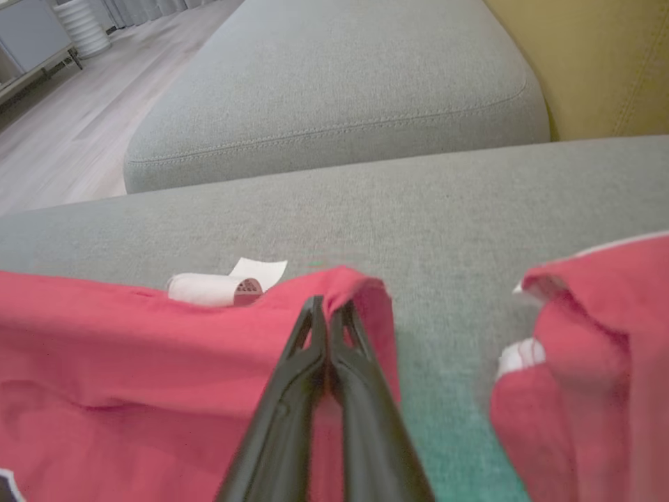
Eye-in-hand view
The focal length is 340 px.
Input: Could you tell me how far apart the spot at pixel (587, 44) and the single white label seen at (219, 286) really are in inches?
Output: about 16.2 inches
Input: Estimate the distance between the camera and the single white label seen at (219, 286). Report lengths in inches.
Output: about 5.9 inches
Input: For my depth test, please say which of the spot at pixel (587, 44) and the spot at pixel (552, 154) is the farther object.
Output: the spot at pixel (587, 44)
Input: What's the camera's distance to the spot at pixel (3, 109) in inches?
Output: about 86.8 inches
